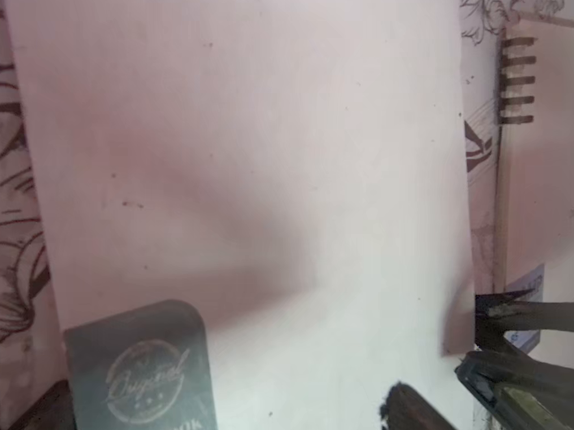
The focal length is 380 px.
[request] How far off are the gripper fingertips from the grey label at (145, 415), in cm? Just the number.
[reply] 2.6
